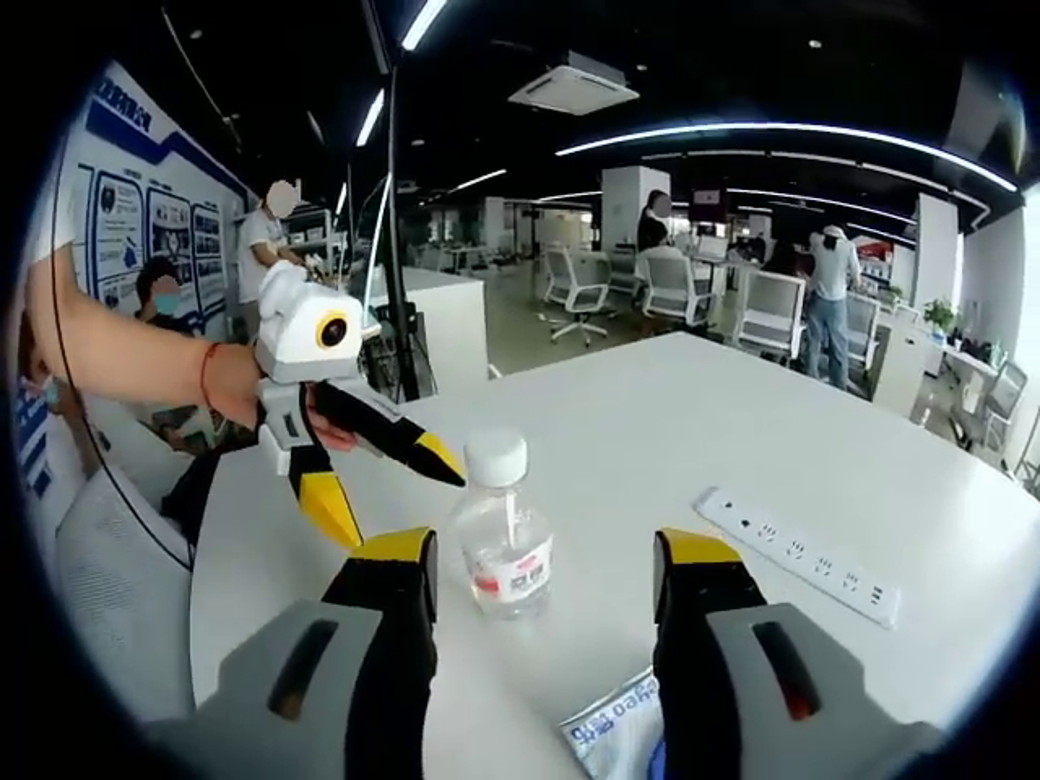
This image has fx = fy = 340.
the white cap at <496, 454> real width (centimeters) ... 3.0
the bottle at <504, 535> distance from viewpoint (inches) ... 6.8
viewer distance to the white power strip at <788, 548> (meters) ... 0.260
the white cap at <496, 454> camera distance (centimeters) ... 16.0
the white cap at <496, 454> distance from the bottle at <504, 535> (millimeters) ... 52
